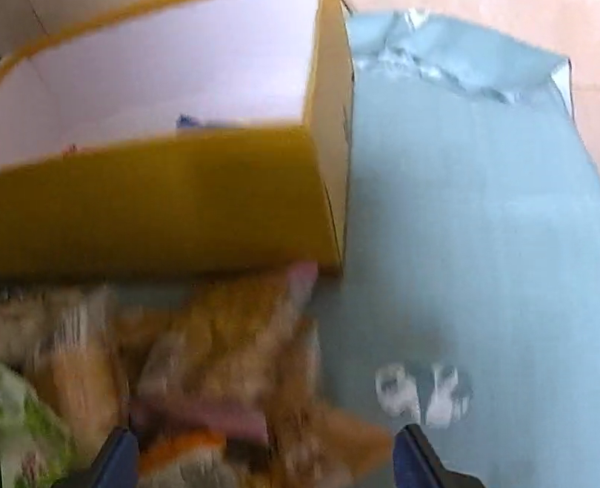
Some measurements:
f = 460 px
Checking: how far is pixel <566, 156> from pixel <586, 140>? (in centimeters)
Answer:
roughly 32.9 centimeters
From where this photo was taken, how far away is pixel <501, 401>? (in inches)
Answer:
roughly 8.1 inches
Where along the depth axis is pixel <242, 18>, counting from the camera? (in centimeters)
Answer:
roughly 36.1 centimeters
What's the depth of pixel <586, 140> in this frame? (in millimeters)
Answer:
roughly 551 millimeters
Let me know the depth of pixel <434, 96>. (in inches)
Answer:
roughly 14.8 inches
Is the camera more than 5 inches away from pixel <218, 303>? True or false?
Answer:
true
